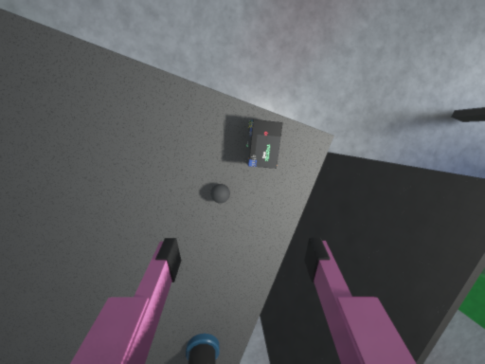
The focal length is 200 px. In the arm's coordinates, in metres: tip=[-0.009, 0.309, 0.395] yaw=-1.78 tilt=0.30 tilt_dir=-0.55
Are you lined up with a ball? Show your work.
Ball: pixel (220, 193)
Spot straight below the gripper: (227, 168)
Gap right in the picture ≈ -0.018 m
Gap up in the picture ≈ -0.047 m
Picture right, in the arm's axes = (cos(yaw), sin(yaw)) = (cos(-1.78), sin(-1.78)) = (-0.208, -0.978)
Picture up, in the arm's axes = (-sin(yaw), cos(yaw)) = (0.978, -0.208)
Move = gap right × picture right + gap up × picture up = -0.018 × (-0.208, -0.978) + (-0.047) × (0.978, -0.208) = (-0.042, 0.027) m
New position = tip + move = (-0.009, 0.309) + (-0.042, 0.027) = (-0.051, 0.336) m
Distance to move = √((-0.042)² + 0.027²) = 0.050 m
Lined up (within 0.02 m)? 0.050 ≥ 0.02, so no
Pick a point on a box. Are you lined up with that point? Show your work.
Box: pixel (263, 143)
Spot straight below the gripper: (227, 168)
Gap right in the picture ≈ 0.069 m
Gap up in the picture ≈ 0.057 m
Picture right, in the arm's axes = (cos(yaw), sin(yaw)) = (cos(-1.78), sin(-1.78)) = (-0.208, -0.978)
Picture up, in the arm's axes = (-sin(yaw), cos(yaw)) = (0.978, -0.208)
Move = gap right × picture right + gap up × picture up = 0.069 × (-0.208, -0.978) + 0.057 × (0.978, -0.208) = (0.041, -0.079) m
New position = tip + move = (-0.009, 0.309) + (0.041, -0.079) = (0.032, 0.230) m
Distance to move = √(0.041² + (-0.079)²) = 0.089 m
Lined up (within 0.02 m)? 0.089 ≥ 0.02, so no
